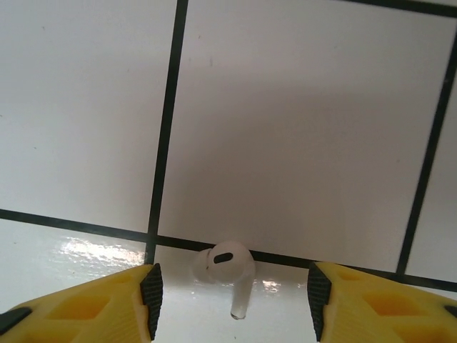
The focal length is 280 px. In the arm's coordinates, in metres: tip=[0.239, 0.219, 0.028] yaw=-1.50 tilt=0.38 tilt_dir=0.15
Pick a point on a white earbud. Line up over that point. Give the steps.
White earbud: pixel (227, 264)
Where the gripper would land: (235, 266)
Error right in the image ≈ -0.003 m
Error up in the image ≈ 0.001 m
Image right, in the arm's axes = (cos(yaw), sin(yaw)) = (cos(-1.50), sin(-1.50)) = (0.071, -0.997)
Image up, in the arm's axes = (-sin(yaw), cos(yaw)) = (0.997, 0.071)
Move = error right × image right + error up × image up = -0.003 × (0.071, -0.997) + 0.001 × (0.997, 0.071) = (0.001, 0.003) m
New position = tip + move = (0.239, 0.219) + (0.001, 0.003) = (0.240, 0.222) m
Length of the move = √(0.001² + 0.003²) = 0.003 m
Lined up to begin with (within 0.02 m)? 0.003 < 0.02, so yes
